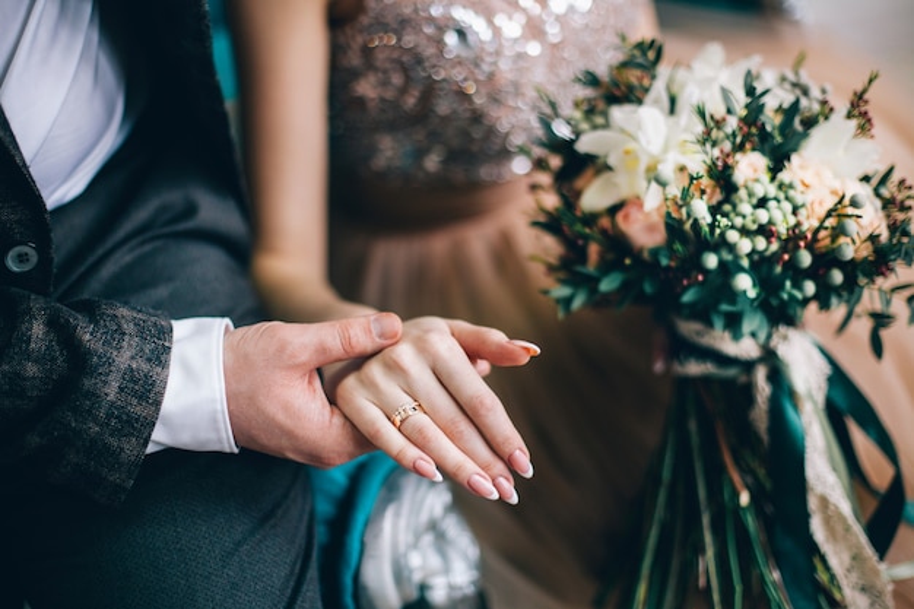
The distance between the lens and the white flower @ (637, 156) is 63.0 centimeters.
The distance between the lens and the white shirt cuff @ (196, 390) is 57.5 centimeters.
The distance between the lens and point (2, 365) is 53.7 centimeters.
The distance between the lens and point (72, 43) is 62.6 centimeters.
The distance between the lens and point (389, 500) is 63.7 centimeters.
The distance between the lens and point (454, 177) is 89.4 centimeters.
